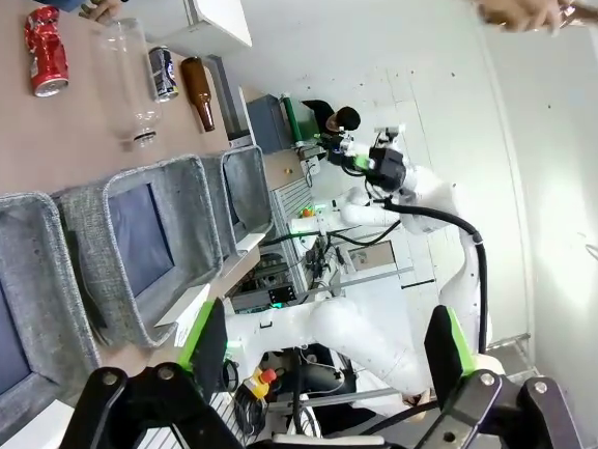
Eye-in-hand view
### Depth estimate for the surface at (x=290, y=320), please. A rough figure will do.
94 cm

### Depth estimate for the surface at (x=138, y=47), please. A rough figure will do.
68 cm

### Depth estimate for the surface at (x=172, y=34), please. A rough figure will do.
116 cm

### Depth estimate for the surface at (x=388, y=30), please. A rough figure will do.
278 cm

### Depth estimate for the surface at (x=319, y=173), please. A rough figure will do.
290 cm

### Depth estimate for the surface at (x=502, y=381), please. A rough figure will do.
9 cm

